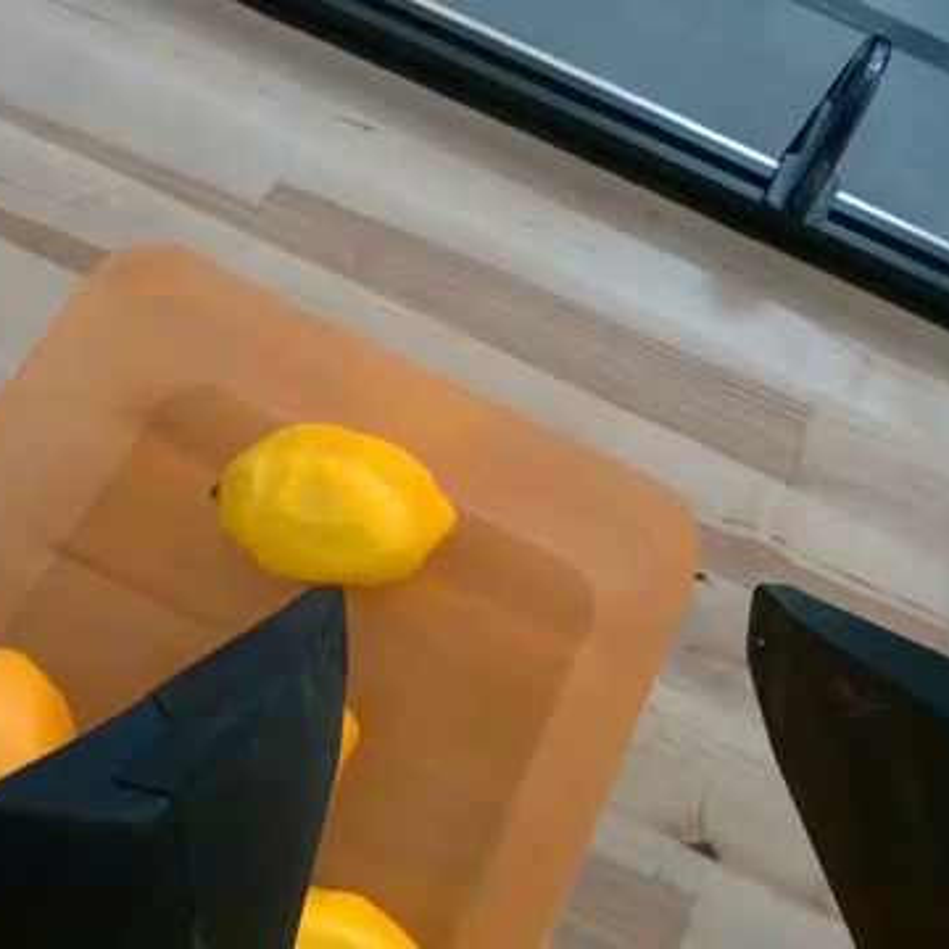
Before grasping the lemon at pixel <333, 510>, should you move the gripper right? Answer: no
If we only count the gripper's forward direction, how far is the lemon at pixel <333, 510> from the fingertips, in cm? Roughly is fine. Answer: ~13 cm
